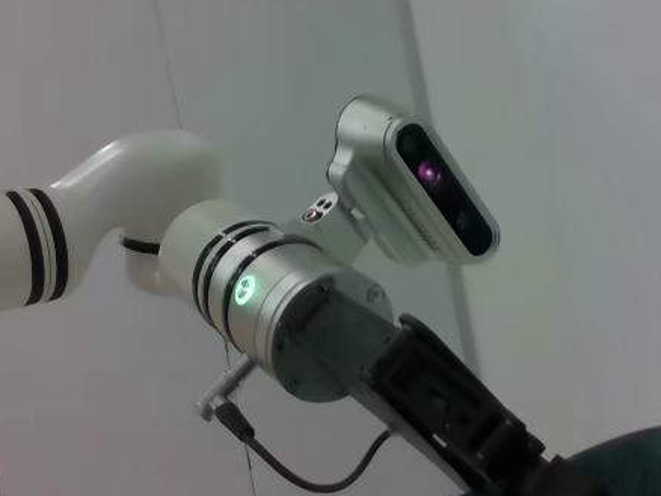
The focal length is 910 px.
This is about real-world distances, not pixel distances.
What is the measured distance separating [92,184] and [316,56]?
0.891 m

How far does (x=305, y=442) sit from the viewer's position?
4.490ft

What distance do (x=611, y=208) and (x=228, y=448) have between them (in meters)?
0.755

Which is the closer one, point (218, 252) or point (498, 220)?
point (218, 252)

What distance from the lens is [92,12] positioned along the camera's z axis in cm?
132.4

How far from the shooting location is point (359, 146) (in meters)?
0.416

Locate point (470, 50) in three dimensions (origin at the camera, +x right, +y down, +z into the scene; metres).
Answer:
(0.166, -0.236, 1.077)

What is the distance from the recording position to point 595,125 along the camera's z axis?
0.820 meters

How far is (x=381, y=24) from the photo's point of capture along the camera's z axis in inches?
52.49

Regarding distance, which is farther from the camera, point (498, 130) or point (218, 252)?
point (498, 130)

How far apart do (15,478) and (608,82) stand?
3.339 feet

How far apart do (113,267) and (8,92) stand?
28.4 centimetres

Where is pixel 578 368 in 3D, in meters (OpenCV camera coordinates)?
(0.265, 0.129, 0.964)

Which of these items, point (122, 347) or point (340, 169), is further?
point (122, 347)

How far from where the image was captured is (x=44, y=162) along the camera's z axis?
52.34 inches

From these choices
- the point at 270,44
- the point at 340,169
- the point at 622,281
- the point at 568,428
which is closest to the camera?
the point at 340,169

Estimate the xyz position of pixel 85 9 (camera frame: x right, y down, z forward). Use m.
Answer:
(-0.345, -0.338, 1.323)

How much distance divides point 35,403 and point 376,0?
29.99 inches

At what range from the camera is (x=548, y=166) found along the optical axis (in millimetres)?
931

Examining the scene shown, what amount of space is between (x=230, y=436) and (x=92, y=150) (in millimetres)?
460

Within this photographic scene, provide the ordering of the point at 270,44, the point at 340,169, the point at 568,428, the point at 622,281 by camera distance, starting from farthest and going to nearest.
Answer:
the point at 270,44, the point at 568,428, the point at 622,281, the point at 340,169

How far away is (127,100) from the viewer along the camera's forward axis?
133.1 centimetres

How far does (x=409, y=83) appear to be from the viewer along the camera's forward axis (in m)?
1.339
